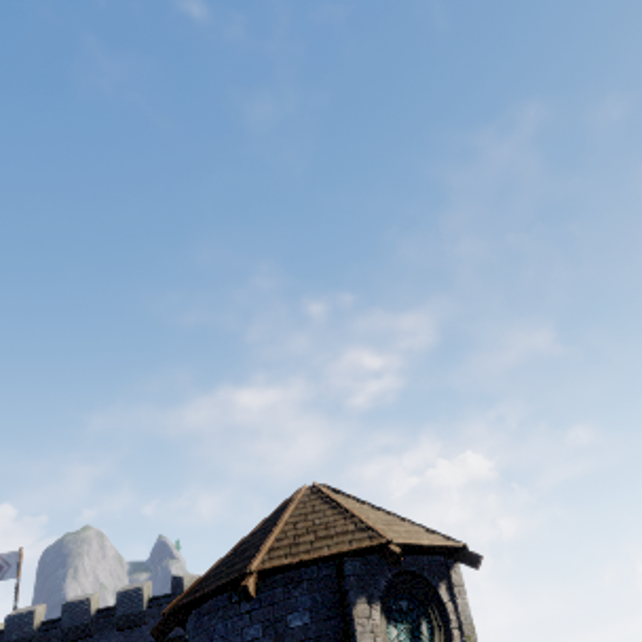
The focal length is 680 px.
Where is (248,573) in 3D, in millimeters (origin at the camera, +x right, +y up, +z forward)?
(-1077, -4460, 12269)

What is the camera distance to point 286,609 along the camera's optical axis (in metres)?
12.2

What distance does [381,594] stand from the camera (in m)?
12.6

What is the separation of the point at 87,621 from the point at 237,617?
90.2 feet

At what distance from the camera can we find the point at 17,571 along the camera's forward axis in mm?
40290

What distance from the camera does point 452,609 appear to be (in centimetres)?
1362

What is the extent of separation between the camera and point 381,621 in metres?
12.4

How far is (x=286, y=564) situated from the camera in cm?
1233

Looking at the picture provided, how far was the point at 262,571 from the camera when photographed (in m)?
12.3

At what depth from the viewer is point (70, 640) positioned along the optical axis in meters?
36.3

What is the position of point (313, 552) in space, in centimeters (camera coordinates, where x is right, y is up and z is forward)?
(4, -428, 1259)

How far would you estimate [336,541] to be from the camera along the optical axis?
12828 mm

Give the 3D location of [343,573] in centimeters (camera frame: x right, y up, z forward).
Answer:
(55, -459, 1227)
